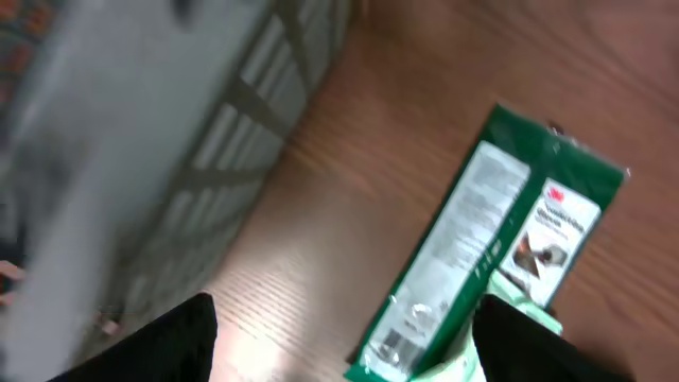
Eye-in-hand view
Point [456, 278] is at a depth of 31.8 cm.
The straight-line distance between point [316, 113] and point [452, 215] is 16.2 cm.
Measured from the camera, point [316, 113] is 33.5 cm away.
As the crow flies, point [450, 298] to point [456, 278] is 2.0 cm.
